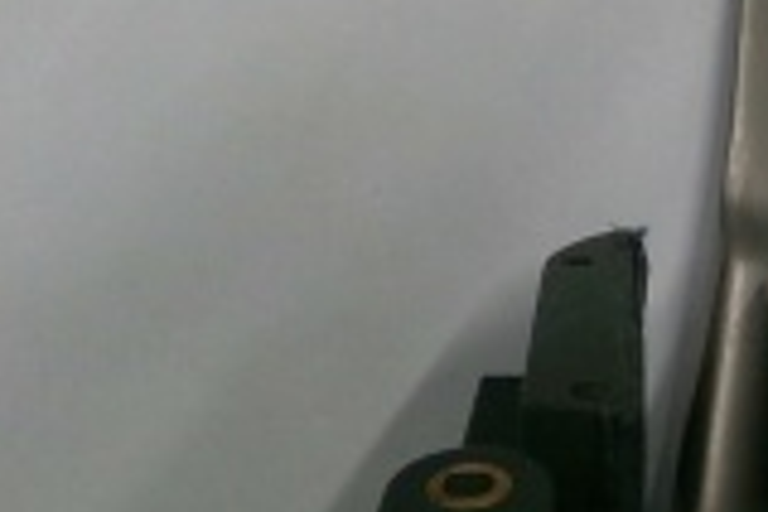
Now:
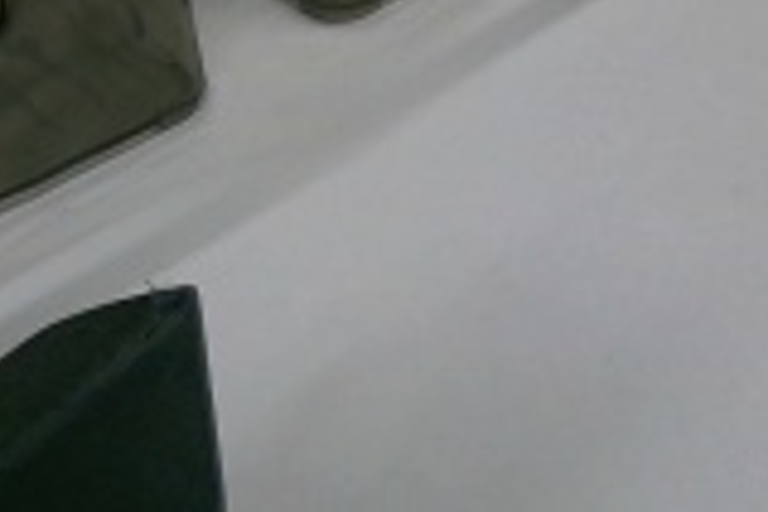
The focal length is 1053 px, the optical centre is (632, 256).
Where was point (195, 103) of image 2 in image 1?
out of view
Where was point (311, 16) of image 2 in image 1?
out of view
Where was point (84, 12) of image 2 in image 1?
out of view
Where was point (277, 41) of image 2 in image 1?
out of view
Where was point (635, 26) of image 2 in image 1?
out of view
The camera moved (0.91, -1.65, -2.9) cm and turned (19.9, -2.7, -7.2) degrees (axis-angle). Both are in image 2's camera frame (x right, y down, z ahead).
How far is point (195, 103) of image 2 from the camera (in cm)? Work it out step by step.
In image 1: out of view, so can't triangulate
Depth by eye ~ 20.8 cm
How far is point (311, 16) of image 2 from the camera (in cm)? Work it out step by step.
In image 1: out of view, so can't triangulate
Depth by eye ~ 23.6 cm
